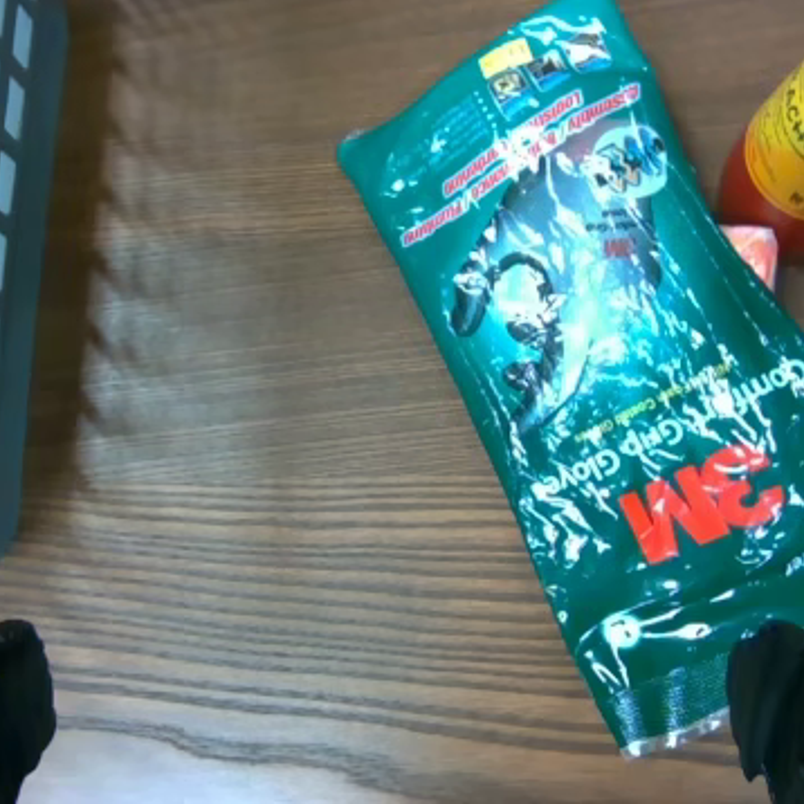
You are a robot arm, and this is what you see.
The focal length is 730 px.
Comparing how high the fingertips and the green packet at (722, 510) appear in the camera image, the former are lower.
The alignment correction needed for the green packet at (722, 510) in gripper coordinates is 12.0 cm to the right and 8.4 cm down.
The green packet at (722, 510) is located 21.4 cm from the end effector's fingertips.
